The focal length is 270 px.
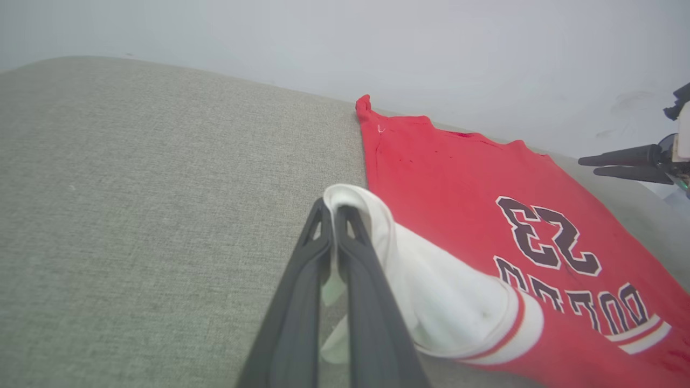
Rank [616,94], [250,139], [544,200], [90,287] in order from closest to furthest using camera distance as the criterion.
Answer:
[90,287]
[250,139]
[544,200]
[616,94]

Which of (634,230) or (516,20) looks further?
(516,20)

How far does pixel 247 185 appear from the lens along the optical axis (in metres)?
0.210

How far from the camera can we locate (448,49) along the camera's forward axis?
0.514 metres

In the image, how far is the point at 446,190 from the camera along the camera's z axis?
26.9cm

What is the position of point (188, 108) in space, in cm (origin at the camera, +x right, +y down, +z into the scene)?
(-16.2, -7.9, 27.4)

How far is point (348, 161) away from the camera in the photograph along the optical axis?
0.267 meters

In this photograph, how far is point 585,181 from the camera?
0.391 metres

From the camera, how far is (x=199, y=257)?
158mm

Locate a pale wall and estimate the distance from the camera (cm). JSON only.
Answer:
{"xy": [378, 43], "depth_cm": 49.9}

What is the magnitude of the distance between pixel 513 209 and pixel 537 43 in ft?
1.449

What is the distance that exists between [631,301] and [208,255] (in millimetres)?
350

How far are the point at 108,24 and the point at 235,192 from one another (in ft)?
1.690

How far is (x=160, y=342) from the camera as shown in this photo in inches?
4.89

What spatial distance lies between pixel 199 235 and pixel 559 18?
2.269 ft

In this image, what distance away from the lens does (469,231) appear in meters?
0.233

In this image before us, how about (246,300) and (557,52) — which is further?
(557,52)

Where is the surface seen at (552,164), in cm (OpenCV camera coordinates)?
(32.6, -3.0, 40.4)
